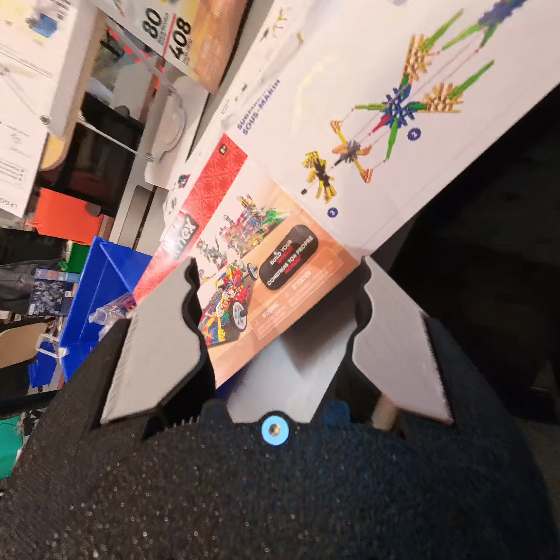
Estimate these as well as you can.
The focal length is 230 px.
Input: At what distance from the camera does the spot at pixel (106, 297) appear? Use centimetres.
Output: about 42.0 cm
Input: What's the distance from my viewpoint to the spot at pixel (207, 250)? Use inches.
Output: about 8.0 in
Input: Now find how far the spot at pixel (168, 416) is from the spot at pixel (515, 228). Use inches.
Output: about 8.0 in
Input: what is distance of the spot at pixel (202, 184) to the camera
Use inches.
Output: about 8.1 in
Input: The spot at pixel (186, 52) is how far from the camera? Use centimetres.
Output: about 35.7 cm
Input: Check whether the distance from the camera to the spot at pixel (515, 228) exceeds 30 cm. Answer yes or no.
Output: no
